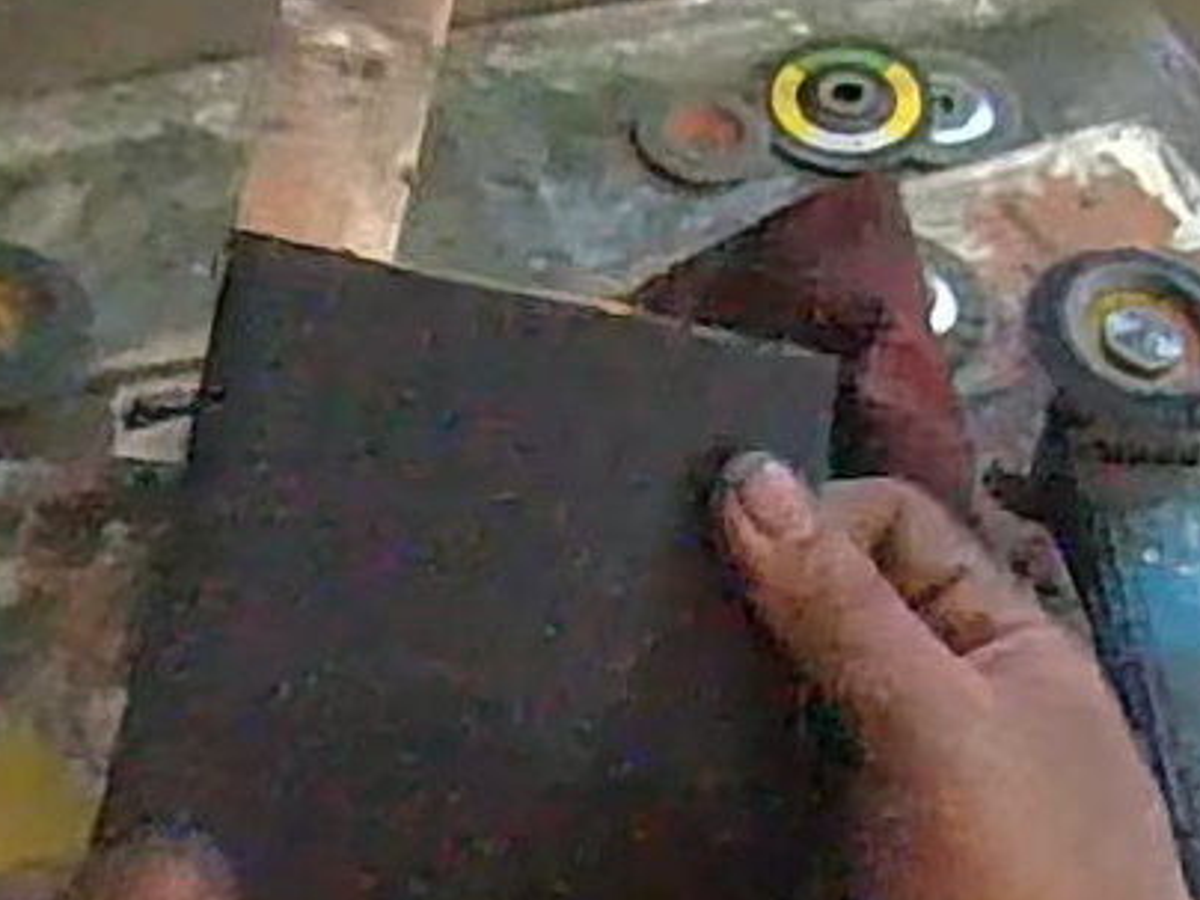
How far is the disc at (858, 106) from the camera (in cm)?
96.0
